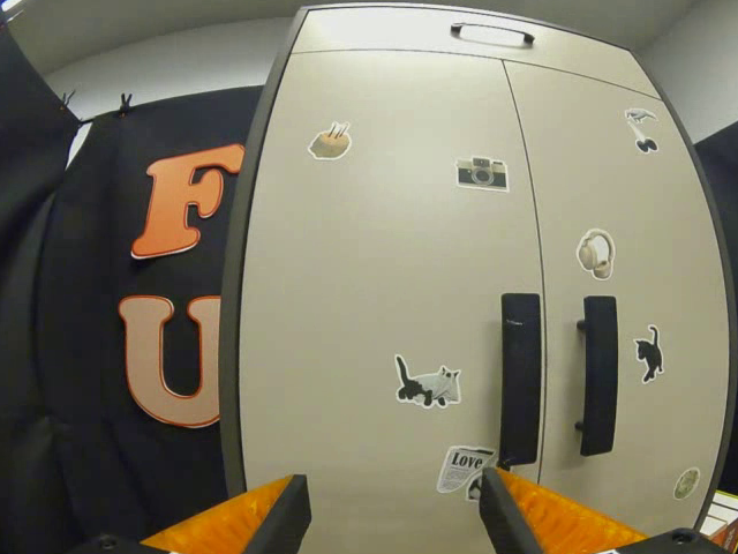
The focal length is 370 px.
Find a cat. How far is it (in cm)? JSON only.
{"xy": [428, 388], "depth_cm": 28.9}
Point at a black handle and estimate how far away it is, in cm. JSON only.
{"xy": [603, 359], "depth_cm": 25.9}
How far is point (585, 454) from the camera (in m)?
0.249
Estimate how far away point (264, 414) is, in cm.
28.4
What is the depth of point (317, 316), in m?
0.295
